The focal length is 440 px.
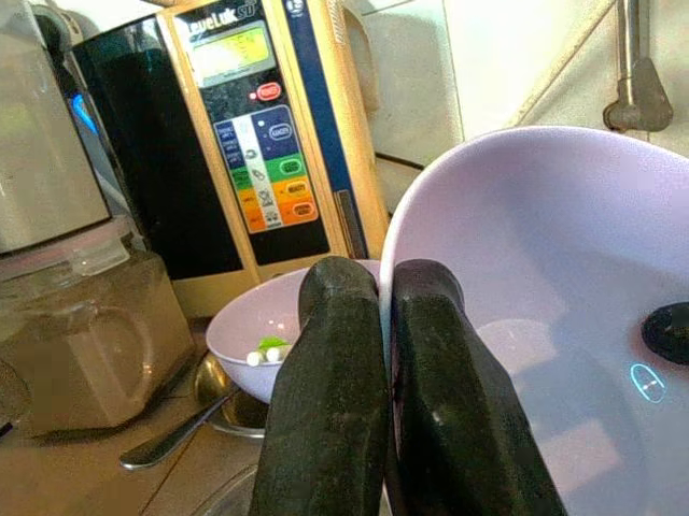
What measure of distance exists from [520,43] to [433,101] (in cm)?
10.5

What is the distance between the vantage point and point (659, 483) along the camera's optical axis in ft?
0.42

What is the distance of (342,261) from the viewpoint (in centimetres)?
9.5

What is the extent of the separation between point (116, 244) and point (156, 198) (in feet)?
0.31

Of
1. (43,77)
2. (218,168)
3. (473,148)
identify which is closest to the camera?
(473,148)

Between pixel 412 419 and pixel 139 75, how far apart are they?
0.39 metres

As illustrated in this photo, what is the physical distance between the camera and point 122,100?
372 millimetres

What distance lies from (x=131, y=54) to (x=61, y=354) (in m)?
0.24

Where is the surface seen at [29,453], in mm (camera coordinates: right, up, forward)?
(-237, -147, 323)

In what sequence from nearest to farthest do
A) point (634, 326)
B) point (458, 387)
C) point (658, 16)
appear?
point (458, 387) → point (634, 326) → point (658, 16)

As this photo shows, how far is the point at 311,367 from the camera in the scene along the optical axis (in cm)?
6.4

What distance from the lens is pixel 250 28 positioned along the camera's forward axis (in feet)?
1.10

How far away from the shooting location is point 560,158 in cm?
13.3

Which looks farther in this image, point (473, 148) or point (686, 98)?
point (686, 98)

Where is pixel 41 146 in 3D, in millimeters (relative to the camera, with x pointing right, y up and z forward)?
(-207, 75, 293)

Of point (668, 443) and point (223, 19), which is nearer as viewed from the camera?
point (668, 443)

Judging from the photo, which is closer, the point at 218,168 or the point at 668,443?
the point at 668,443

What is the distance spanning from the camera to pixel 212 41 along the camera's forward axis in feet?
1.12

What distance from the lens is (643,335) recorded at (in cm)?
14.5

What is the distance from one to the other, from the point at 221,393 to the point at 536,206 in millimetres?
231

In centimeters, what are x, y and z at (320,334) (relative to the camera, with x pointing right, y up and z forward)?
(-0.4, -1.2, 6.9)

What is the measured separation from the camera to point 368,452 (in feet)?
0.18

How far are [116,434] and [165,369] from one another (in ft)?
0.18
